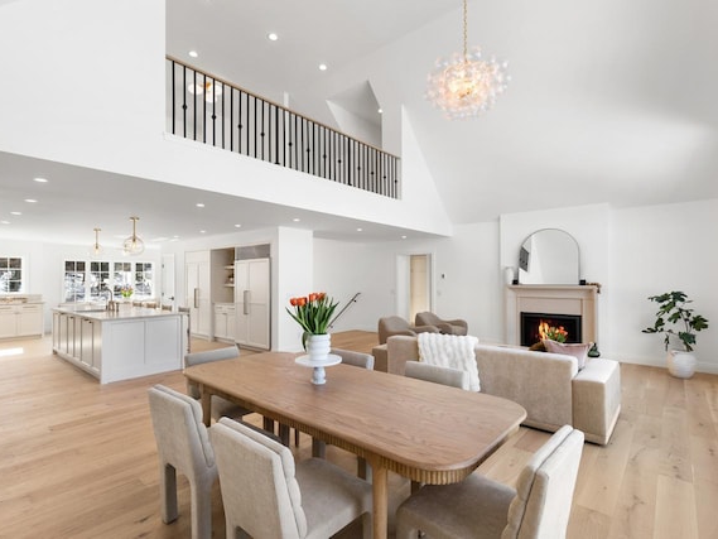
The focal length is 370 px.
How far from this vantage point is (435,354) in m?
3.80

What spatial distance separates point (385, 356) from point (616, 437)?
243cm

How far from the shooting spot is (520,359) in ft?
11.3

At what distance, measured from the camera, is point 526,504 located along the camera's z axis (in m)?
1.15

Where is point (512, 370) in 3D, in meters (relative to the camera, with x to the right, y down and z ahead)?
(1.44, 0.95, 3.49)

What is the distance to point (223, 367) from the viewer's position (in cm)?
256

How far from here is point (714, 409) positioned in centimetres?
396

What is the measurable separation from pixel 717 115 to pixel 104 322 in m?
8.19

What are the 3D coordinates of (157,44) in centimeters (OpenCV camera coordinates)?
(-183, -204, 335)

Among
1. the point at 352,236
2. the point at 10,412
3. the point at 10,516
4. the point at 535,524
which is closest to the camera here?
the point at 535,524

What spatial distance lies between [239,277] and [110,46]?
190 inches

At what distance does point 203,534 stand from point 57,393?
399 cm

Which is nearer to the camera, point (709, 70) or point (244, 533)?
point (244, 533)

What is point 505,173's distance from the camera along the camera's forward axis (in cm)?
643

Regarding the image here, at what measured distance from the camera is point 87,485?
8.19ft

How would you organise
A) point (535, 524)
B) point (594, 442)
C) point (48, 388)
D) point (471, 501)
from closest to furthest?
point (535, 524), point (471, 501), point (594, 442), point (48, 388)

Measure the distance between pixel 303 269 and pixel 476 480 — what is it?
18.0ft

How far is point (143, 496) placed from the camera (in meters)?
2.37

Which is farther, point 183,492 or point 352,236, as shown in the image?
point 352,236

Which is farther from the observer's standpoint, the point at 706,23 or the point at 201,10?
the point at 201,10

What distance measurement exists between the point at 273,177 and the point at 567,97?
161 inches

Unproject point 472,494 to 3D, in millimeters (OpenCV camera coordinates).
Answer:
(486, 962, 1592)

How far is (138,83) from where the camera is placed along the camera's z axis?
3.23 meters
